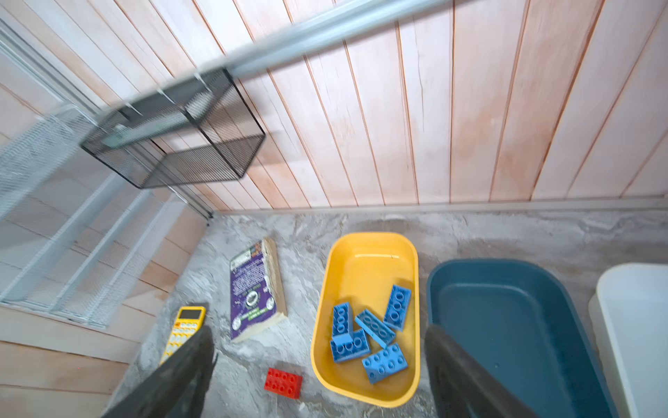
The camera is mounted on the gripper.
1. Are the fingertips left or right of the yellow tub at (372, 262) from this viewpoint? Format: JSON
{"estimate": "left"}
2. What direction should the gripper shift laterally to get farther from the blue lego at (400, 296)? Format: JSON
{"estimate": "left"}
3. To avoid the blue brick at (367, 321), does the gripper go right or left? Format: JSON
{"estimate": "left"}
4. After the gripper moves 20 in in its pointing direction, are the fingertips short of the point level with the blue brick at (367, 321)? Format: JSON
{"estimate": false}
